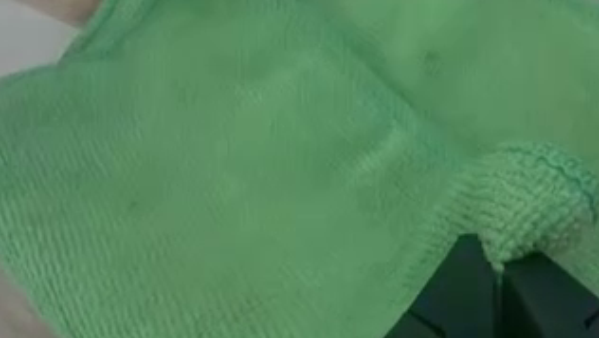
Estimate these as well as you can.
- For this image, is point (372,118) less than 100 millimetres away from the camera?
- no
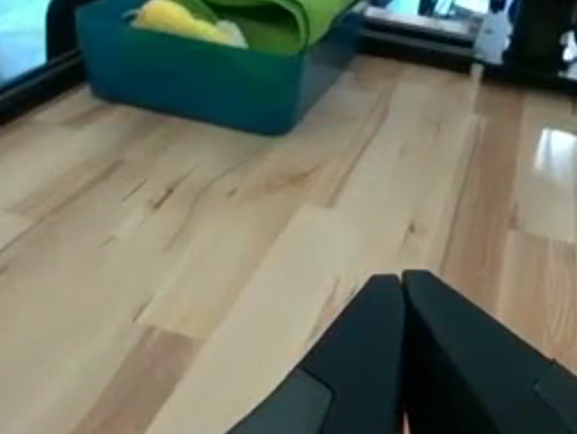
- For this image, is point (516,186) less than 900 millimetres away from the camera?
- yes
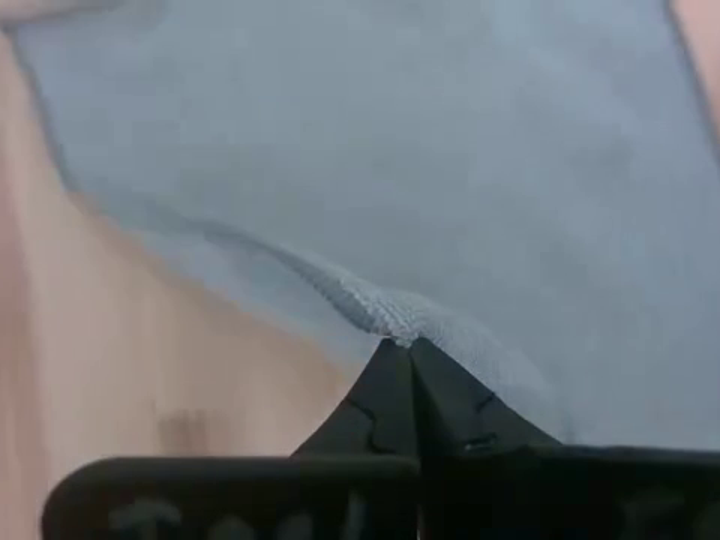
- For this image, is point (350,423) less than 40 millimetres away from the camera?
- no
